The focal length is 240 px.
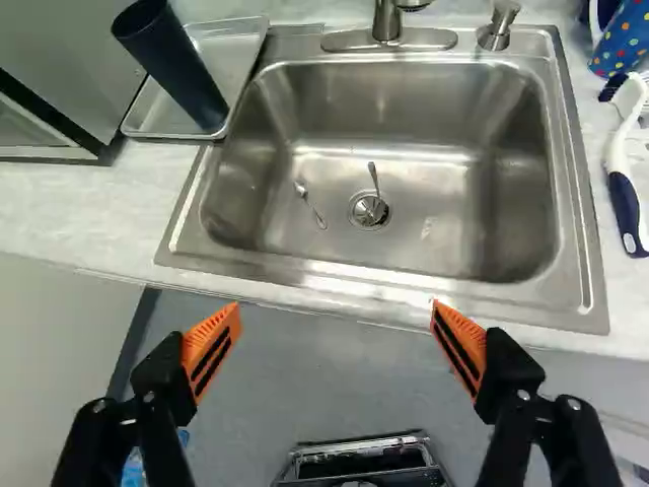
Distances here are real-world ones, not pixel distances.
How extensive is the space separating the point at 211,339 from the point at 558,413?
172 millimetres

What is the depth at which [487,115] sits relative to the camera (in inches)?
19.35

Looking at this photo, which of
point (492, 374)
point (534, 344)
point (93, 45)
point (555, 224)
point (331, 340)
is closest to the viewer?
point (492, 374)

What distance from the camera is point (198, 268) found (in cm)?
37.9

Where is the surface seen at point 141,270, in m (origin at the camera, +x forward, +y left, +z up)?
(0.394, 0.313, -0.028)

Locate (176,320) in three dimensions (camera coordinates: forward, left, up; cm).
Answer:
(124.3, 80.3, -34.3)

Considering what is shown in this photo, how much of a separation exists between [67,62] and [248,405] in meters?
1.229

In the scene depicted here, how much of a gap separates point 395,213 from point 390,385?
0.816 meters

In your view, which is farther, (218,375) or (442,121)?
(218,375)

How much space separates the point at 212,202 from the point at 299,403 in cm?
99.1

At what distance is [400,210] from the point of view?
0.593 metres

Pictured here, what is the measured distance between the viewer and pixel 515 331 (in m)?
0.294

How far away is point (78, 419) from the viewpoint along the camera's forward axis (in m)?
0.094

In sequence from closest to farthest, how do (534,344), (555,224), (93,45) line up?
(534,344), (555,224), (93,45)

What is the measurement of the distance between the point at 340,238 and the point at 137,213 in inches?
15.81

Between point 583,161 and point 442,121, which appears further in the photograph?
point 442,121

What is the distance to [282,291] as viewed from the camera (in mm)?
349

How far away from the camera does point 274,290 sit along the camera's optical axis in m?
0.351

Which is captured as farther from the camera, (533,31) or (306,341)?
(306,341)

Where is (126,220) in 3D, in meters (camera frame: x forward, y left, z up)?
(0.426, 0.366, 0.058)

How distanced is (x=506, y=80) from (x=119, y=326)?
1707 mm

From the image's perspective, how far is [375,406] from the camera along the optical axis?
1035 mm

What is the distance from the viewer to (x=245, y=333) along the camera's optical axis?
118.4cm
